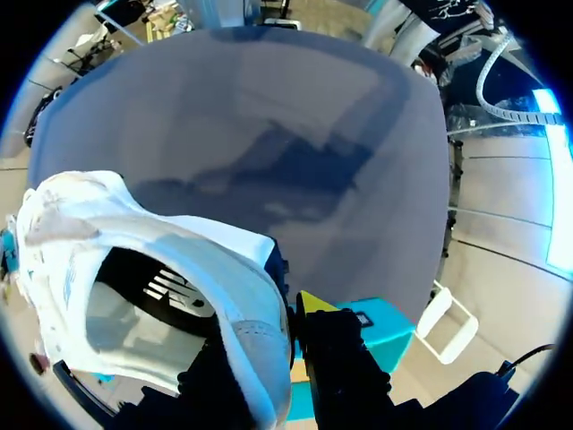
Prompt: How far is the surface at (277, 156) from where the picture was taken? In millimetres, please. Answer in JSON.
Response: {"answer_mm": 321}

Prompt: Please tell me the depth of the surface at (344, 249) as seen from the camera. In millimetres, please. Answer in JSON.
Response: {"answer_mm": 362}

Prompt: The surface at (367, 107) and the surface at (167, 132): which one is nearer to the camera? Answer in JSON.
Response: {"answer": "surface at (167, 132)"}

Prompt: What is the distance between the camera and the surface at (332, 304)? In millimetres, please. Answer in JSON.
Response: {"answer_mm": 373}

